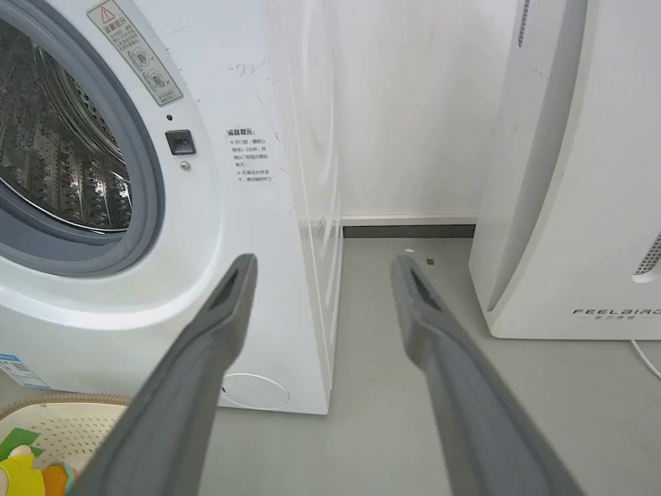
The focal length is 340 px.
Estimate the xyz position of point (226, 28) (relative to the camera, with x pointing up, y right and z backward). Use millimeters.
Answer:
(149, -71, -223)

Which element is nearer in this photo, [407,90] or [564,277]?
[564,277]

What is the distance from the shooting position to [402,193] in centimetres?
87.3

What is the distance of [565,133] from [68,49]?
51.9 centimetres

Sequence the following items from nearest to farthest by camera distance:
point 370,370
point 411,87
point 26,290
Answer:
point 26,290
point 370,370
point 411,87

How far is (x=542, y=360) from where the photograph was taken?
2.054 feet

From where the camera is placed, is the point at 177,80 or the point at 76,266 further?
the point at 76,266

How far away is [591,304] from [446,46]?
545 millimetres

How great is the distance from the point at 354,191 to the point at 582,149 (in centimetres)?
53.7

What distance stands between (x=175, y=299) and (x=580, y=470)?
2.030ft

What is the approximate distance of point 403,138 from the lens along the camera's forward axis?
78.7 centimetres

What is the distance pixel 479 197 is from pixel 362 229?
30.9cm

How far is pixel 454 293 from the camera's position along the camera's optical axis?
2.544ft

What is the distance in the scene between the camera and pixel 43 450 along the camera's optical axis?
474 mm

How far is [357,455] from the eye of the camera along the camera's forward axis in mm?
525

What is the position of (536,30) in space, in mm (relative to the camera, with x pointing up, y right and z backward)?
(277, 263, -425)

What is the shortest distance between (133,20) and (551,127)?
0.470 m

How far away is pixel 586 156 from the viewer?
405mm

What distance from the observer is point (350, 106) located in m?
0.754

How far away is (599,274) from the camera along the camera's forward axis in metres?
0.521

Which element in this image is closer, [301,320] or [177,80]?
[177,80]

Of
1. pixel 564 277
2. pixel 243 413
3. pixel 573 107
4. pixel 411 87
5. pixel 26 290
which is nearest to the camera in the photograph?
pixel 573 107

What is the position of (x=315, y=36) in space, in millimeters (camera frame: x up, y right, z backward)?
(274, -20, -429)
